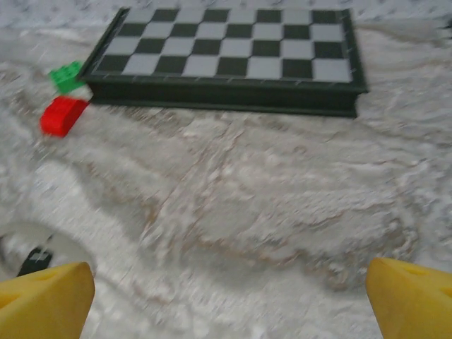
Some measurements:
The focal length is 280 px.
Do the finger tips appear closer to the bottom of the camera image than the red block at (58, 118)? Yes.
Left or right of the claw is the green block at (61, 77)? Easy: left.
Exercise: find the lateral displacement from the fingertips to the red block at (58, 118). It's 20.9 centimetres to the left.
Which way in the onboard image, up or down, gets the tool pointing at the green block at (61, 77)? Should be up.
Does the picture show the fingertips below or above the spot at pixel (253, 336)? The fingertips appear above the spot at pixel (253, 336) in the picture.
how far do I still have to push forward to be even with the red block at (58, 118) 26.7 centimetres or so.
